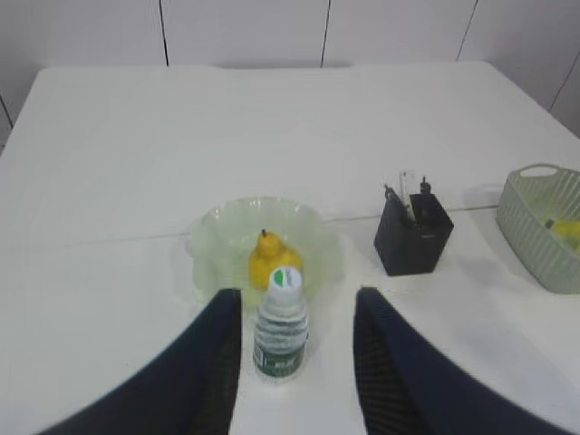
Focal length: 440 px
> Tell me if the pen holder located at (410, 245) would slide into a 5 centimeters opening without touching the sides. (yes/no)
No.
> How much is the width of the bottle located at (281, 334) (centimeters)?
About 5.4 centimeters across.
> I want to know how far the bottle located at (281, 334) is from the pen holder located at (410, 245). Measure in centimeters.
My estimate is 25.2 centimeters.
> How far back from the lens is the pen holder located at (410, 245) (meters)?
About 0.621 meters from the camera.
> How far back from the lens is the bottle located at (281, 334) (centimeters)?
It's 45.6 centimeters away.
